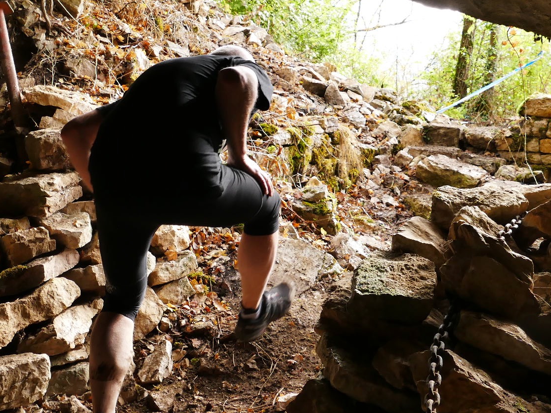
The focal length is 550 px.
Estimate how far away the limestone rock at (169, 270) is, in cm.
382.6
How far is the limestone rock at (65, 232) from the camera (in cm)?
344.3
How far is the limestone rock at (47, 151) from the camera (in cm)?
359.0
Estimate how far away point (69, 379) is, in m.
3.236
